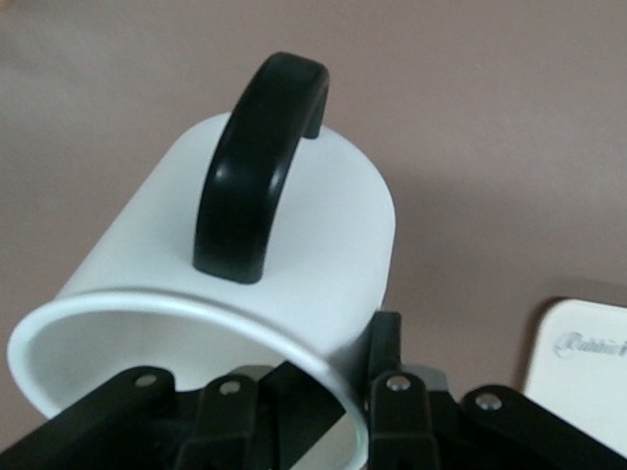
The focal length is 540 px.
If the robot grabbed at the view's centre and missed the white cup, which way should the next attempt move, right or left? Return JSON.
=> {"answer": "left"}
Reading the picture as a north-up map, is the white cup further south than the black handle? Return JSON.
=> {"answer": "yes"}
To keep the black handle from colliding with the white cup, which sideways direction in the image should it not be moved, right or left? Return JSON.
=> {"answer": "left"}
